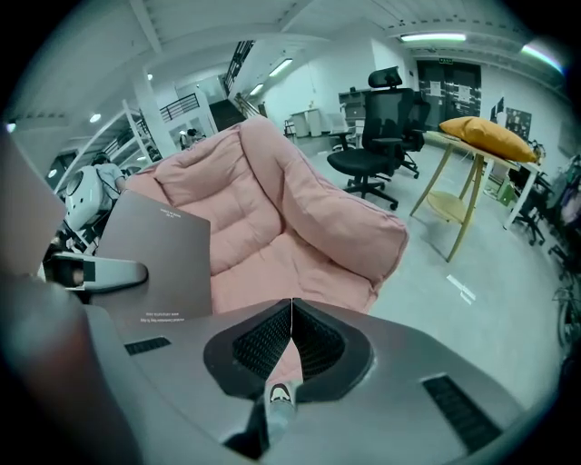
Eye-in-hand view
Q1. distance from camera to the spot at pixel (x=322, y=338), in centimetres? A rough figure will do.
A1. 7

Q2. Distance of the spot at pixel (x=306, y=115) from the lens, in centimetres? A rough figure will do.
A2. 319

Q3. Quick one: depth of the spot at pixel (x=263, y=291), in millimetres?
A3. 397

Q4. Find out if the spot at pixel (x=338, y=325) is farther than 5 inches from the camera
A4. No.

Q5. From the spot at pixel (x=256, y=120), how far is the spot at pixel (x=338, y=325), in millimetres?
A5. 681

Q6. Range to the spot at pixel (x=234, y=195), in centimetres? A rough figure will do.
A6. 50

